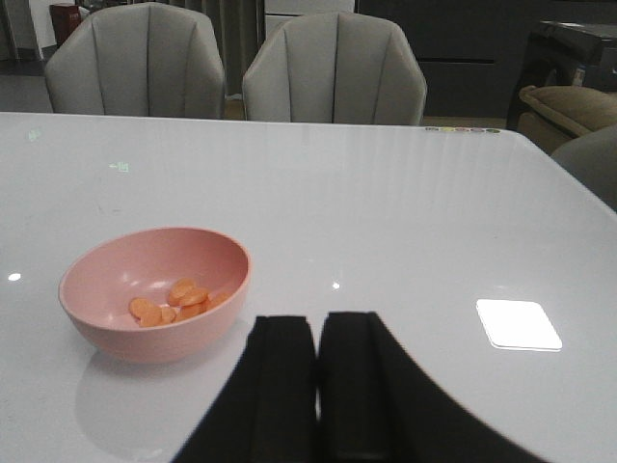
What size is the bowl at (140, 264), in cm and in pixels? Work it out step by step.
Physical span ~ 12.5 cm
Edges: (59, 295), (245, 295)
Span in the image = 245 - 59 = 186 px
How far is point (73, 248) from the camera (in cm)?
48.6
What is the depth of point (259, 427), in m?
0.078
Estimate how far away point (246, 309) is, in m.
0.407
